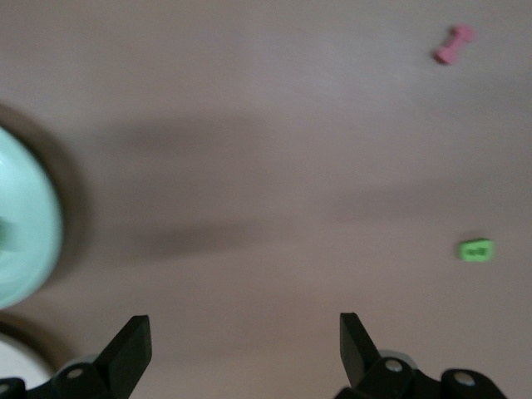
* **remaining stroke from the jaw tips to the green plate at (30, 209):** 14.4 cm
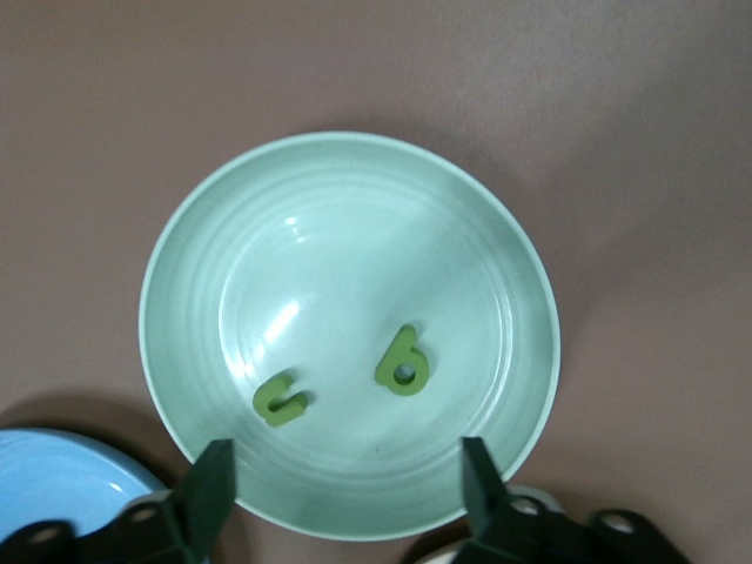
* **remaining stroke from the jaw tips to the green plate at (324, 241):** 6.9 cm
